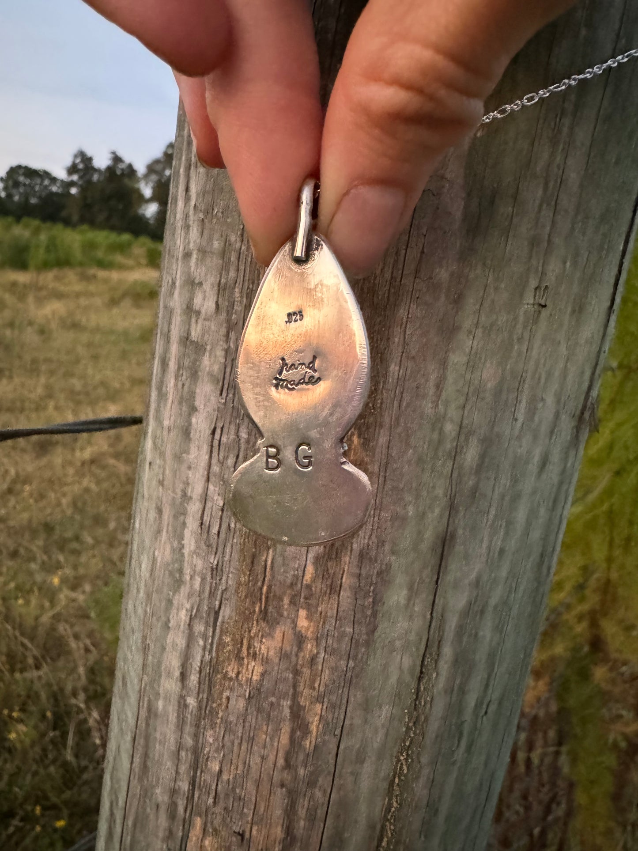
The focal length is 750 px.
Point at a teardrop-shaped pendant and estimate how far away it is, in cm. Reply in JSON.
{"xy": [303, 397], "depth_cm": 11.0}
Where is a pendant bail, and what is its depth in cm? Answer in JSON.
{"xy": [304, 220], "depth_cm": 10.1}
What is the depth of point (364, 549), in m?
0.121
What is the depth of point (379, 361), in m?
0.112
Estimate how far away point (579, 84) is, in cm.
10.5
